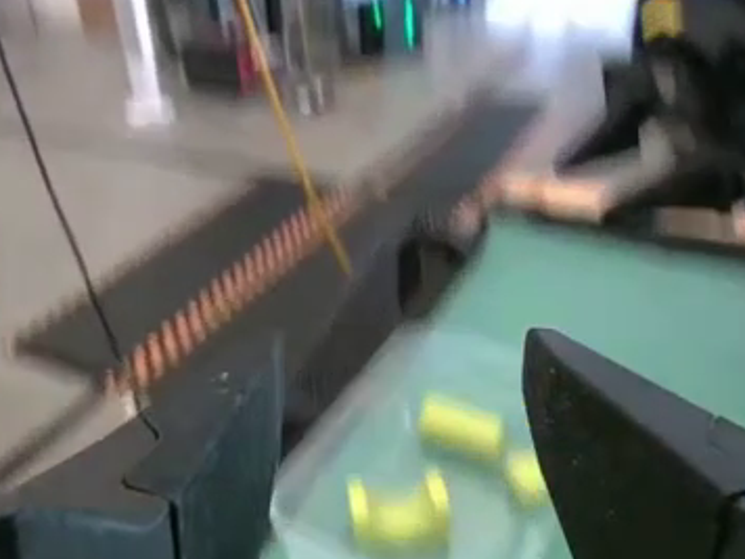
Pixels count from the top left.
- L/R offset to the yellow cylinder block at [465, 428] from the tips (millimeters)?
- right 74 millimeters
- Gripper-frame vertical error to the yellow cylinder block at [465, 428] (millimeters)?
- down 218 millimeters
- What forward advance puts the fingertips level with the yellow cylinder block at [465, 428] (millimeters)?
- 303 millimeters
